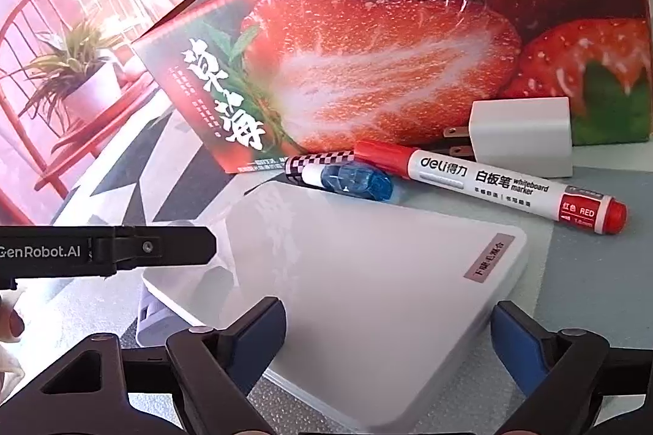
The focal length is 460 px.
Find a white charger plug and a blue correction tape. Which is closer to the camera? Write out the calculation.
White charger plug: pixel (522, 135), depth ≈ 19.6 cm
Blue correction tape: pixel (357, 182), depth ≈ 23.9 cm
Depths: 19.6 < 23.9
Closer: white charger plug
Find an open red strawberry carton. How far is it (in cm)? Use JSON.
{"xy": [408, 49], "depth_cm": 20.7}
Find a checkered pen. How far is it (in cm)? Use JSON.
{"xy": [317, 162], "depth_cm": 27.4}
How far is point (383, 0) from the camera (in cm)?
19.1
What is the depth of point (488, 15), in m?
0.18
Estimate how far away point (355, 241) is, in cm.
18.3
